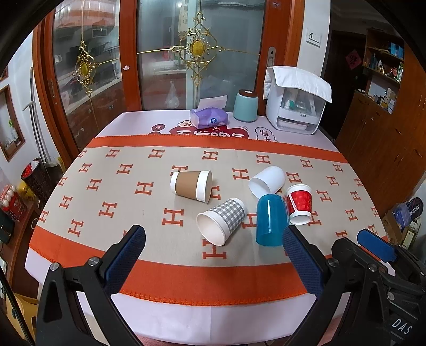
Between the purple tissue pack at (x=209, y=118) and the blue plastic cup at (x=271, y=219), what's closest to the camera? the blue plastic cup
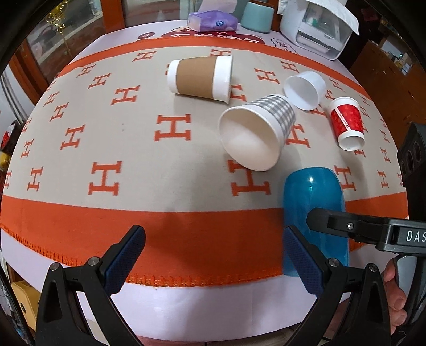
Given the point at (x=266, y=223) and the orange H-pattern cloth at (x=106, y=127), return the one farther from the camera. the orange H-pattern cloth at (x=106, y=127)
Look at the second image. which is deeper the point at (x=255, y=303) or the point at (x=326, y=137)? the point at (x=326, y=137)
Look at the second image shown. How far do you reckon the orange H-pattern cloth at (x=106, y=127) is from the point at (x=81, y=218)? 13.1 centimeters
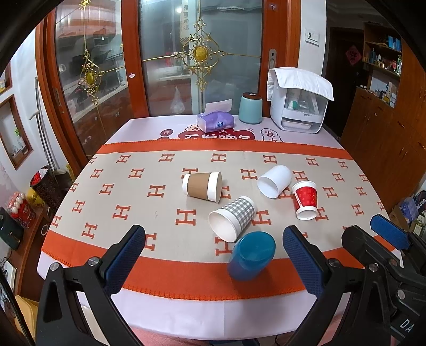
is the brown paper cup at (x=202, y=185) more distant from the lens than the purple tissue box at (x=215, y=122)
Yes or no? no
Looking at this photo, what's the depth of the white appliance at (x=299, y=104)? 60.4 centimeters
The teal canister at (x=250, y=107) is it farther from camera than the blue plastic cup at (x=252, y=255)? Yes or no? yes
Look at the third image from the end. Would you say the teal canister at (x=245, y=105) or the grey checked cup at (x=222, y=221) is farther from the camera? the teal canister
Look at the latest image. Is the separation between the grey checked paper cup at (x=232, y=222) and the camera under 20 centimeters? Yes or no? no
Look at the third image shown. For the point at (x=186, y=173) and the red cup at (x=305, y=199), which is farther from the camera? the point at (x=186, y=173)
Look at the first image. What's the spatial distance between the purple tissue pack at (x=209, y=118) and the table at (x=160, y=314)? 64.0 centimeters
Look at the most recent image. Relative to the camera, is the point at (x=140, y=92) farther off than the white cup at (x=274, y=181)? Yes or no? yes
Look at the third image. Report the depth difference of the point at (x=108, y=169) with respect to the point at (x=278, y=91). -11.4 centimeters
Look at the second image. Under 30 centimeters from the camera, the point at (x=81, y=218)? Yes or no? yes
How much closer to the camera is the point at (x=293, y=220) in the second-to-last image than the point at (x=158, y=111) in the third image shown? 68.9 centimeters
